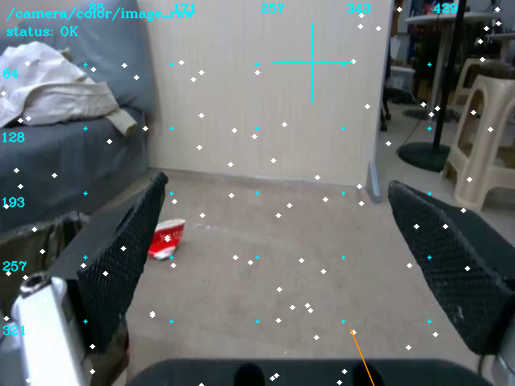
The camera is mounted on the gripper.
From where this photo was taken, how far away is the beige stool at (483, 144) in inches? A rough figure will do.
approx. 44 inches
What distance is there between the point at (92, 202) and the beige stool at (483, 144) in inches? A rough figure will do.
approx. 66 inches
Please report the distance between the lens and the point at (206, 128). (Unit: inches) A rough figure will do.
approx. 55 inches
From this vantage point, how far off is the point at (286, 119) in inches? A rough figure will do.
approx. 51 inches
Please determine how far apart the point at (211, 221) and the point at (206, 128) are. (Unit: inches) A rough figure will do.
approx. 19 inches
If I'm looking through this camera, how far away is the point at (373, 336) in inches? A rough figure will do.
approx. 25 inches
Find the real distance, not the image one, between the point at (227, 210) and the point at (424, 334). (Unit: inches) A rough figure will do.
approx. 31 inches
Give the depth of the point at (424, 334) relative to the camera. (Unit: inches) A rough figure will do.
approx. 25 inches
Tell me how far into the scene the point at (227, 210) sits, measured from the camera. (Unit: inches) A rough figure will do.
approx. 45 inches
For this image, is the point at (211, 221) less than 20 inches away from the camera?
nope
